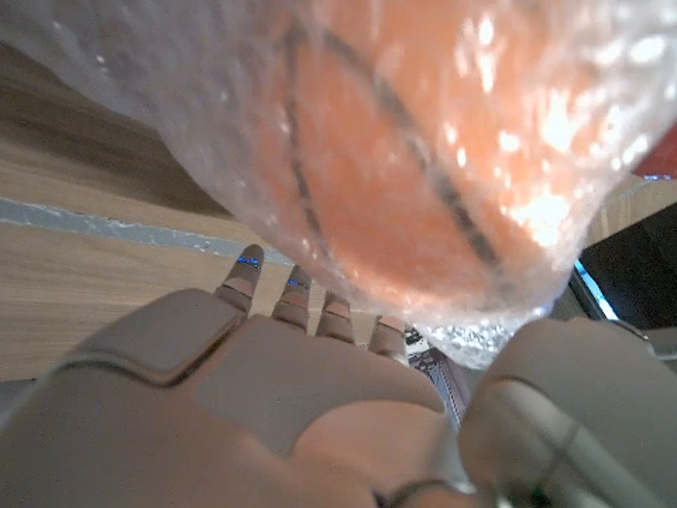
Estimate the distance from the camera to the spot at pixel (x=129, y=274).
=> 23.5 cm
please estimate depth for the spot at pixel (x=631, y=256)
=> 198.5 cm
Find the depth of the spot at pixel (x=96, y=167).
=> 15.7 cm
Camera-wise, the spot at pixel (x=30, y=178) or the spot at pixel (x=272, y=267), which is closer?
=> the spot at pixel (x=30, y=178)
How far back from the lens is the spot at pixel (x=89, y=150)?
=> 14.9 cm
Find the distance between the spot at pixel (x=72, y=138) and the camera.
=> 14.3 cm
Give me the direct distance from the spot at pixel (x=272, y=267) to the spot at pixel (x=631, y=256).
=> 263.5 cm
